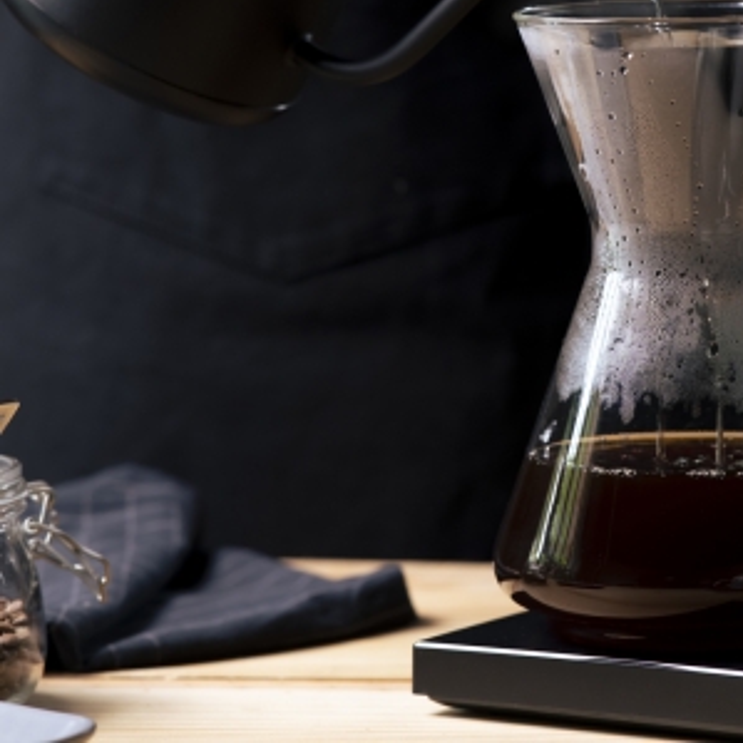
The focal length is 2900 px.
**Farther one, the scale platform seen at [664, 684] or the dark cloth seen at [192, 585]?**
the dark cloth

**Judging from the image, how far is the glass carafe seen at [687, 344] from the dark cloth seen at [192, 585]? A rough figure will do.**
0.30 m

